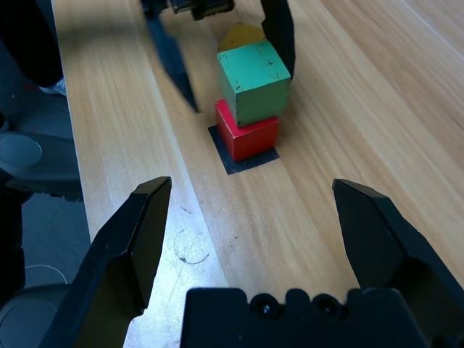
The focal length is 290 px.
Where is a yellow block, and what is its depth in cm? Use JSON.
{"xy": [241, 35], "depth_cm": 27.7}
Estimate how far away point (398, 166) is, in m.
0.244
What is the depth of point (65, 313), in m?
0.063
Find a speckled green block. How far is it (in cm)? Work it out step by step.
Location: (255, 76)
Edges: (244, 46), (267, 117)
Size in pixels = √((267 - 244)² + (117 - 46)²) = 75 px
Real size ≈ 5.6 cm
Depth = focal length · real size / size in pixels = 290 · 5.6 / 75 = 21.7 cm
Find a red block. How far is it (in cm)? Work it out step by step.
Location: (249, 141)
Edges: (217, 126), (274, 145)
Size in pixels = √((274 - 217)² + (145 - 126)²) = 60 px
Real size ≈ 5.3 cm
Depth = focal length · real size / size in pixels = 290 · 5.3 / 60 = 25.6 cm
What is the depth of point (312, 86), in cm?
29.1
